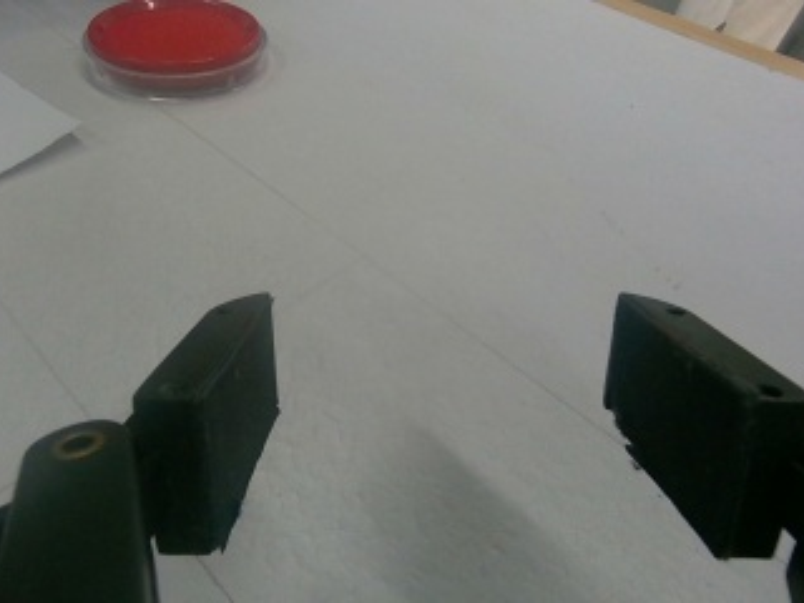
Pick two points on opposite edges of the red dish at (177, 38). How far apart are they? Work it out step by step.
True span ≈ 7.3 cm
Opposite edges: (86, 46), (262, 46)
Span in pixels = 262 − 86 = 176 px
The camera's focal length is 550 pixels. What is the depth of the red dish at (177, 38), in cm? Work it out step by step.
Depth = focal length × true span / span in pixels = 550 × 7.3 / 176 = 22.8 cm
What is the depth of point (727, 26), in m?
2.06
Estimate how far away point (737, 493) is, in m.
0.07
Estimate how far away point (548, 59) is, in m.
0.30
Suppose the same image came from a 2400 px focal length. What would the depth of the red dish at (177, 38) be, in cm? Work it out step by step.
Depth = focal length × true span / span in pixels = 2400 × 7.3 / 176 = 99.5 cm
